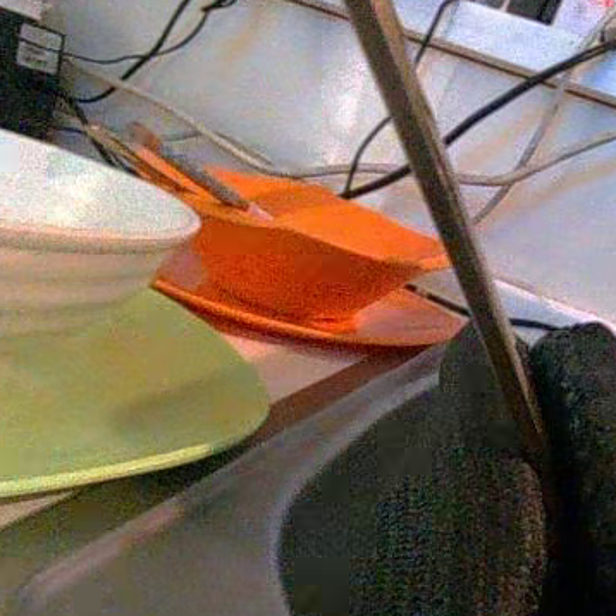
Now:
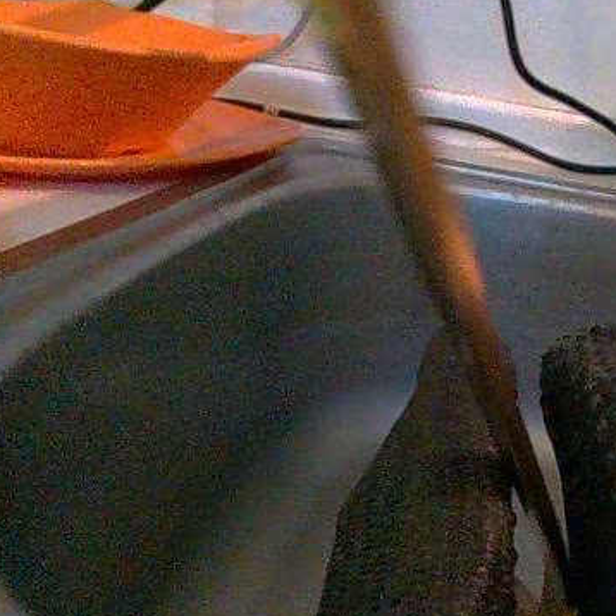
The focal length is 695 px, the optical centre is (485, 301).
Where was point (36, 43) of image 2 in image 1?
[310, 239]
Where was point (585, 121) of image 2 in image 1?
out of view
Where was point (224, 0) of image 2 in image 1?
[408, 199]
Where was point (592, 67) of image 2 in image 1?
out of view
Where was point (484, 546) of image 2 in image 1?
on the gripper
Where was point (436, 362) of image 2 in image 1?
on the gripper
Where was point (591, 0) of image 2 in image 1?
out of view
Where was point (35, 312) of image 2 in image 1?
[294, 463]
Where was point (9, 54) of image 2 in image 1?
[286, 242]
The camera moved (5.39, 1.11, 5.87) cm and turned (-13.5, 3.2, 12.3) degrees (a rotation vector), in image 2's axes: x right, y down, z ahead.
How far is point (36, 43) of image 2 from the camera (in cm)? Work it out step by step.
Match in image 1: (310, 239)
Lens distortion: small
Without the rotation = (310, 239) rotated by (13.5, -3.2, -12.3) degrees = (231, 113)
Shift in x = 231 - 36 = 195 px
Pixels from centre = 231 - 485 = -254 px
Depth = (focal length * move right - pixels from centre * move ahead) / shift = (695 * 5.39 - (-254) * 5.87) / 195 = (3746.05 - (-1490.98)) / 195 = 5237.03 / 195 = 26.9 cm
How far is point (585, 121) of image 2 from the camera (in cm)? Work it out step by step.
Match in image 1: out of view, so can't triangulate
Estimated depth ~ 47.6 cm
